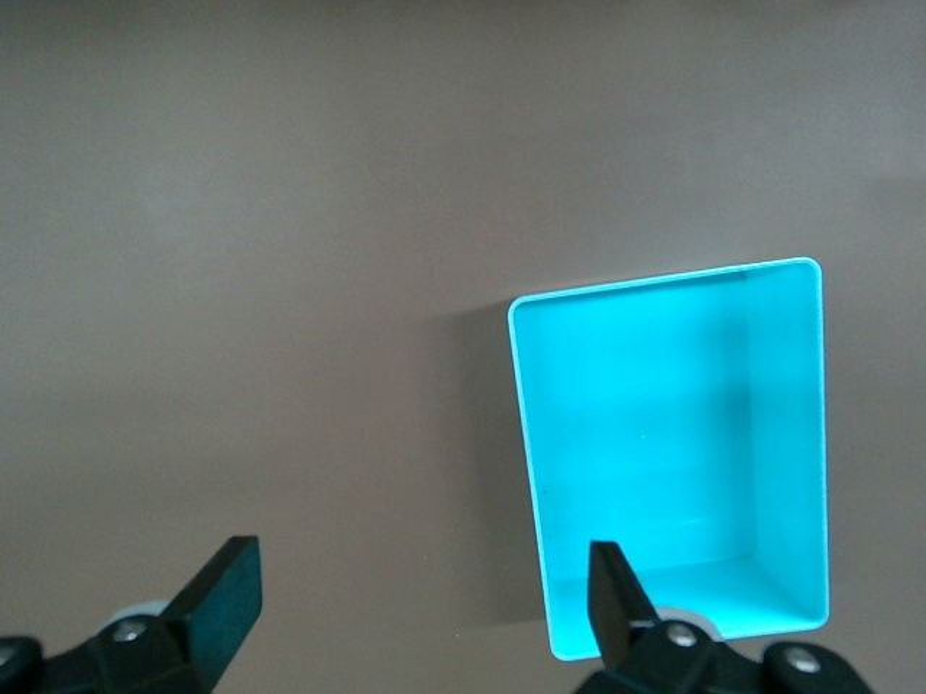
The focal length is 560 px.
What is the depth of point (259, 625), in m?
0.588
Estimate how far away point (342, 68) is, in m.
0.490
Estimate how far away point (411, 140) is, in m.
0.501
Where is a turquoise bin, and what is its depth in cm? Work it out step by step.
Position in the image: (670, 391)
Endpoints: (662, 277), (705, 617)
Apparent span = √((705 − 662)² + (617 − 277)²) = 343 px
Actual span ≈ 31.6 cm
Depth = focal length × actual span ÷ apparent span = 560 × 31.6 ÷ 343 = 51.6 cm
